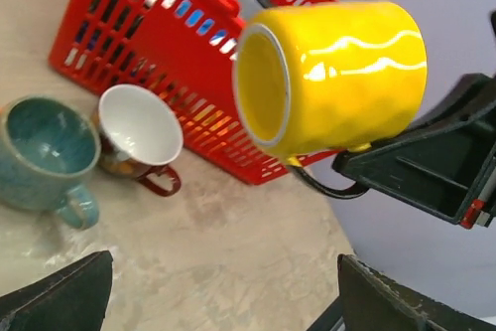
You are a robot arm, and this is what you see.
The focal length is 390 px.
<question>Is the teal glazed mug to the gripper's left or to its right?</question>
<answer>Left</answer>
